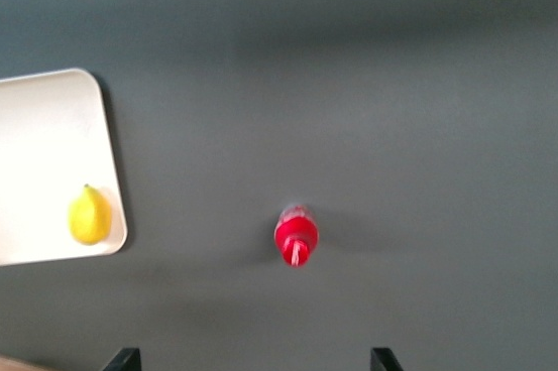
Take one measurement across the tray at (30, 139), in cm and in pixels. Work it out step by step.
Actual span ~ 27.2 cm
Edges: (19, 76), (39, 260)
Apparent span = sqrt((39 - 19)**2 + (260 - 76)**2) = 185 px
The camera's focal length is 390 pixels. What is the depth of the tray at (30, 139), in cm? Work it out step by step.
Depth = focal length * actual span / apparent span = 390 * 27.2 / 185 = 57.3 cm
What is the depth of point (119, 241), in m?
0.581
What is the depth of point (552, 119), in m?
0.514
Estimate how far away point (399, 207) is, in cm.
54.8
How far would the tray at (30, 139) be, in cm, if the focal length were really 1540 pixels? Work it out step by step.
Depth = focal length * actual span / apparent span = 1540 * 27.2 / 185 = 226.4 cm
